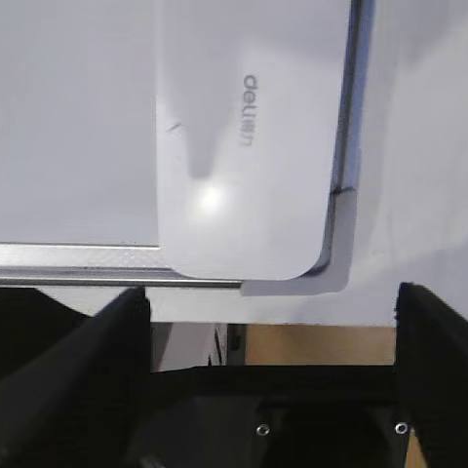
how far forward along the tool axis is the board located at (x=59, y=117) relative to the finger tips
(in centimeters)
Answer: Around 9.3 cm to go.
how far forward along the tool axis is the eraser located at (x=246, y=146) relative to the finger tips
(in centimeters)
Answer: Around 5.7 cm to go.
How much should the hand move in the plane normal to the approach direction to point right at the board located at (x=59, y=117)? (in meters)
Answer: The gripper should go 0.082 m left and 0.030 m up.
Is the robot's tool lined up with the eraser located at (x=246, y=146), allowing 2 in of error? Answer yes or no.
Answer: Yes.
